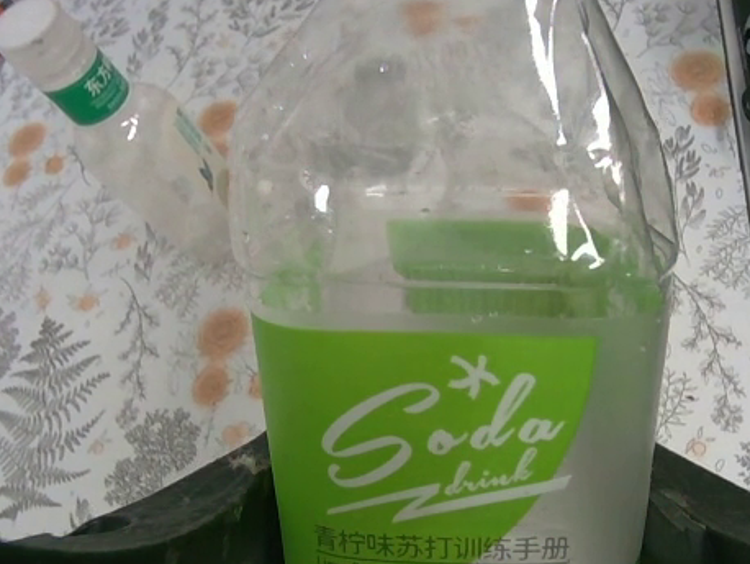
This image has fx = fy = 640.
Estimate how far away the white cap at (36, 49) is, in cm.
33.7
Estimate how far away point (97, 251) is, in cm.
53.0
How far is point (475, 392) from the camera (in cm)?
7.1
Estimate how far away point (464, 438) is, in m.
0.072
